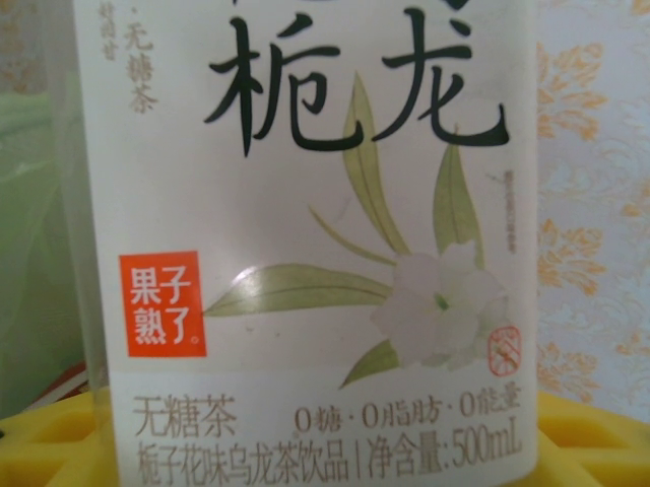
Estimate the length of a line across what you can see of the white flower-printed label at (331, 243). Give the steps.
True size ≈ 5.9 cm
Edge pixels: (98, 243), (534, 243)
Apparent size = 534 − 98 = 436 px
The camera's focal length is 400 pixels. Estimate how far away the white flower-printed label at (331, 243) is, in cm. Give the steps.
Depth = focal length × true size ÷ apparent size = 400 × 5.9 ÷ 436 = 5.4 cm
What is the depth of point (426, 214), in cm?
5.3
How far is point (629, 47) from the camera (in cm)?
17.1
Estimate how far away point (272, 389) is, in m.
0.05
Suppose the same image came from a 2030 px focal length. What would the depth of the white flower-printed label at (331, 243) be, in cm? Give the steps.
Depth = focal length × true size ÷ apparent size = 2030 × 5.9 ÷ 436 = 27.5 cm
